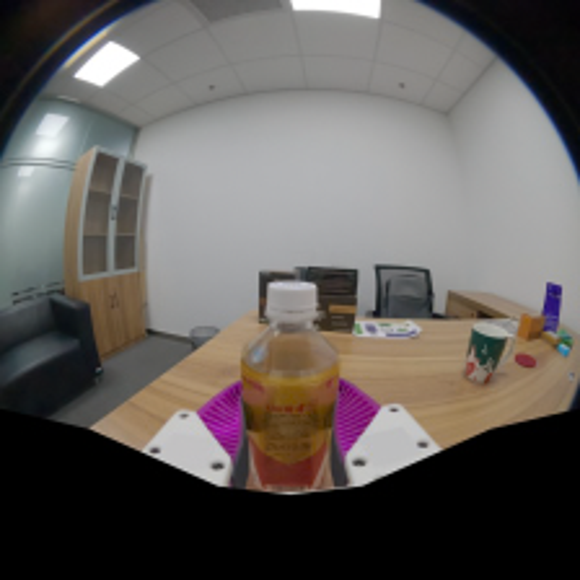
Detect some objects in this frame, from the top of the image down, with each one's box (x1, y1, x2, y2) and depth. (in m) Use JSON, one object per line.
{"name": "black office chair", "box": [373, 264, 445, 318], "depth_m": 1.238}
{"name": "black box", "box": [259, 269, 298, 324], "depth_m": 0.605}
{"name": "white green packet", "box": [352, 321, 422, 339], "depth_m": 0.576}
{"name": "trash can", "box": [189, 326, 220, 350], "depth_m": 1.733}

